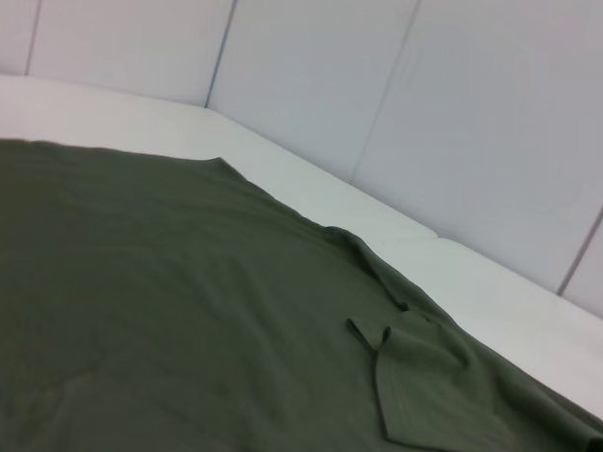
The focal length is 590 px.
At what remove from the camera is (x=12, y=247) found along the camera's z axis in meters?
0.424

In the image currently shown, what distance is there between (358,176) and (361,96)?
138 mm

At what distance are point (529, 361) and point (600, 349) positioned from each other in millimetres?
166

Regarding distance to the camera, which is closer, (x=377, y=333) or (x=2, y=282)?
(x=2, y=282)

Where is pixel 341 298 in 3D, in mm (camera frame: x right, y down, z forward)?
(36, 66, 540)

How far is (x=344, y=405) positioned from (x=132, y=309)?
155 mm

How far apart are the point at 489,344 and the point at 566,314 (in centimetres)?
24.9

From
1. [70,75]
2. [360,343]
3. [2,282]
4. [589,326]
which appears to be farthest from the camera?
[70,75]

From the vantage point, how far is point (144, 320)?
39.4 centimetres

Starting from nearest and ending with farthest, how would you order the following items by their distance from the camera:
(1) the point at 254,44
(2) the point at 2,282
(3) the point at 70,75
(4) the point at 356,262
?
(2) the point at 2,282
(4) the point at 356,262
(3) the point at 70,75
(1) the point at 254,44

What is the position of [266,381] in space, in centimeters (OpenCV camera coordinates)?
(-2.2, 9.8, 37.5)

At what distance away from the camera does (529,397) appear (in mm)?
456

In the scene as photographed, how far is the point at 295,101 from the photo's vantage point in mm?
1120

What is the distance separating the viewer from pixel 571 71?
827 mm

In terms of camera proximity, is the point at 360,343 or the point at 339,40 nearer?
the point at 360,343

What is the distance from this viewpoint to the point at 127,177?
2.131 feet

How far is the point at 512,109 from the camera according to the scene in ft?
2.878

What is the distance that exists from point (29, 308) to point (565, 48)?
764 millimetres

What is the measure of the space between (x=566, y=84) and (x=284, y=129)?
0.502m

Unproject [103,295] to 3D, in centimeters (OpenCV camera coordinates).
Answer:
(-13.5, 4.8, 40.6)

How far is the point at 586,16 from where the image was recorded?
810 mm

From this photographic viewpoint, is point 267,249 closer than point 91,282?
No

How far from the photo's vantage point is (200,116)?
1133 mm
